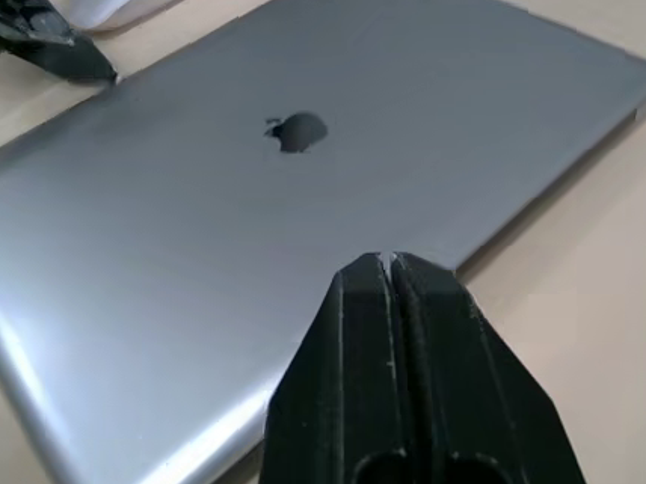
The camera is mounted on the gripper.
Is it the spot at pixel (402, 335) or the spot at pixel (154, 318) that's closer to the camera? the spot at pixel (402, 335)
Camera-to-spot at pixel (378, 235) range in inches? approximately 8.6 inches
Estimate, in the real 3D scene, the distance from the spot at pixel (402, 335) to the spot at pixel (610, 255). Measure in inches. approximately 6.9 inches
